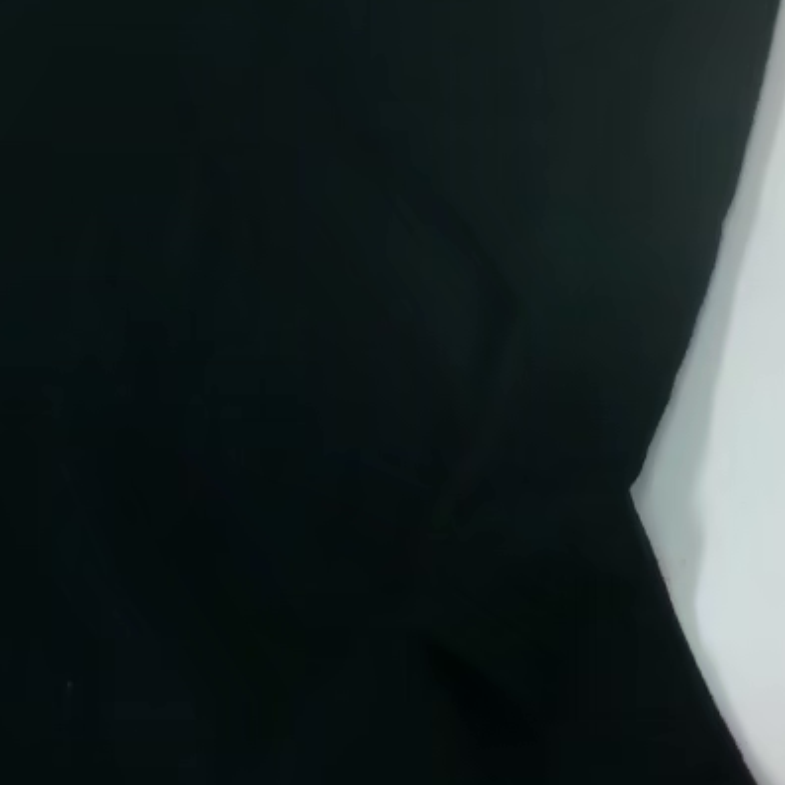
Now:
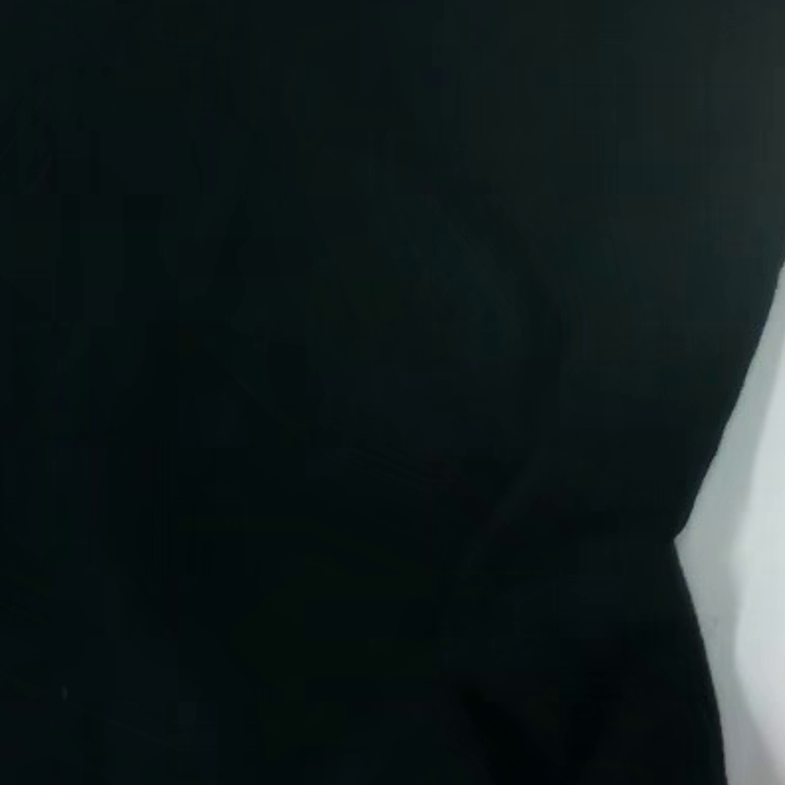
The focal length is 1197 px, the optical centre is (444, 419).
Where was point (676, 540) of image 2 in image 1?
[633, 488]
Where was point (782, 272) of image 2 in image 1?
[728, 221]
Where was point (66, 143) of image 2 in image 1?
[42, 178]
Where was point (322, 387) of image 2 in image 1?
[290, 379]
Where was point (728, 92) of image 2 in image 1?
[665, 53]
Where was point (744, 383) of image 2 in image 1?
[697, 333]
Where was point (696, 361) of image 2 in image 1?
[647, 316]
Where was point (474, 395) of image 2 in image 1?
[435, 371]
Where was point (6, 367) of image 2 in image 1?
out of view
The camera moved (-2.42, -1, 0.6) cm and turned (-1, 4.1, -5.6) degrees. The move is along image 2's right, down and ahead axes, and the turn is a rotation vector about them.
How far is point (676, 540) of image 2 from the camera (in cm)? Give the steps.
Match in image 1: (633, 488)
Lens distortion: small
Without the rotation = (633, 488) rotated by (1, -4.1, 5.6) degrees = (540, 480)
Parallax in x = 540 − 676 = -136 px
Pixels from centre = 540 − 444 = 96 px
Depth = (focal length × move right − pixels from centre × move ahead) / parallax = (1197 × (-2.42) − 96 × 0.6) / (-136) = (-2896.74 − 57.6) / (-136) = -2954.34 / (-136) = 21.7 cm
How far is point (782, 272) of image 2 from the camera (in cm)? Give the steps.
Match in image 1: (728, 221)
Lens distortion: small
Without the rotation = (728, 221) rotated by (1, -4.1, 5.6) degrees = (658, 227)
Parallax in x = 658 − 782 = -124 px
Pixels from centre = 658 − 444 = 214 px
Depth = (focal length × move right − pixels from centre × move ahead) / parallax = (1197 × (-2.42) − 214 × 0.6) / (-124) = (-2896.74 − 128.4) / (-124) = -3025.14 / (-124) = 24.4 cm
